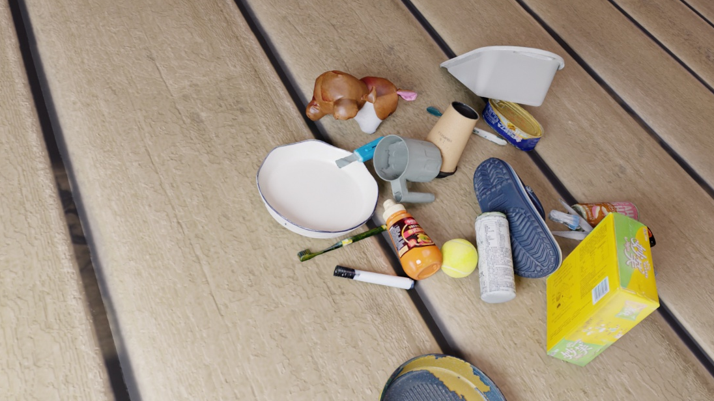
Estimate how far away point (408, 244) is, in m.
0.963
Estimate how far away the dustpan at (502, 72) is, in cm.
134.3
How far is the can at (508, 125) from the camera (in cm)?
133.7
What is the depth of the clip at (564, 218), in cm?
110.6
